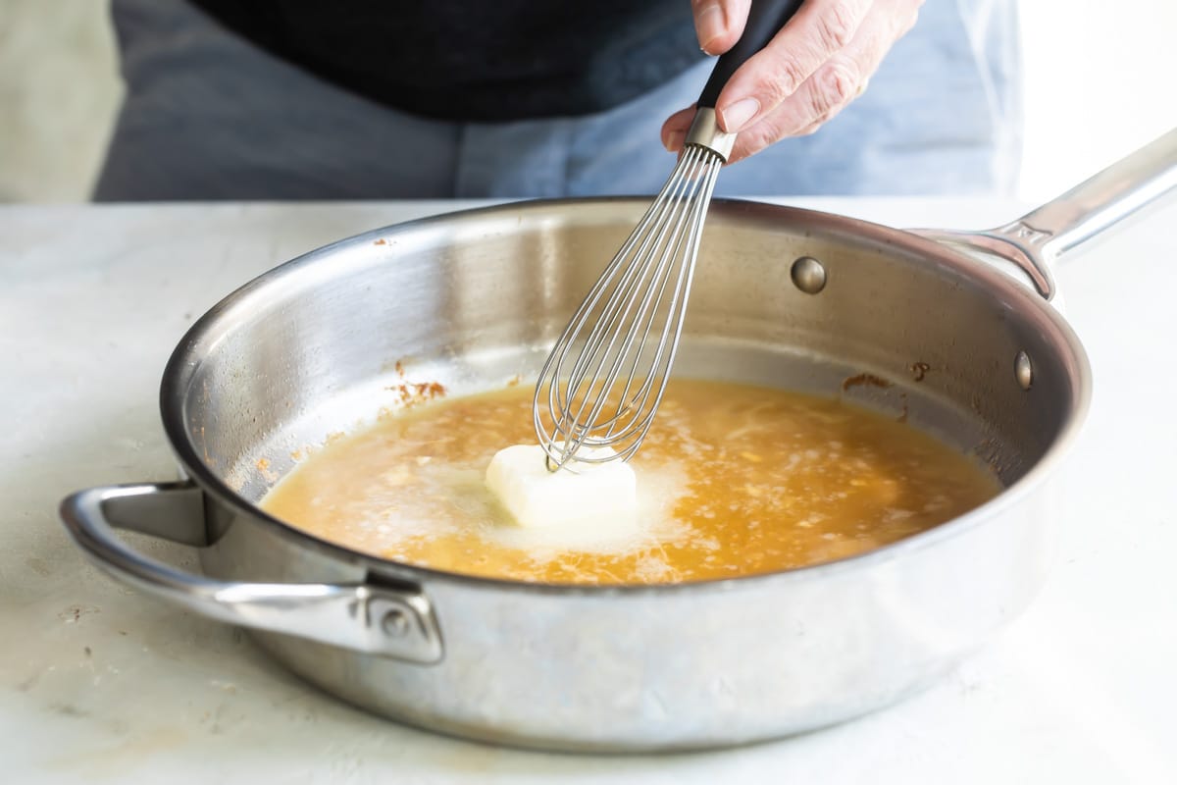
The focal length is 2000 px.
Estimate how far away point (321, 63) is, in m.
0.85
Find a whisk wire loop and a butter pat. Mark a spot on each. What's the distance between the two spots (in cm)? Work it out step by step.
Whisk wire loop: pixel (626, 329), depth ≈ 73.3 cm
Butter pat: pixel (563, 490), depth ≈ 61.0 cm
Difference across the image ≈ 5.7 cm
Depth difference = 73.3 − 61.0 = 12.3 cm
Total distance = √(difference across the image² + depth difference²) = √(5.7² + 12.3²) = 13.6 cm
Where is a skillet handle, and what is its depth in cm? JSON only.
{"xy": [243, 600], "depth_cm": 48.8}
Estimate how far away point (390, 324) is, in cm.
71.4
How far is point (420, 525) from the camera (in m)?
0.62
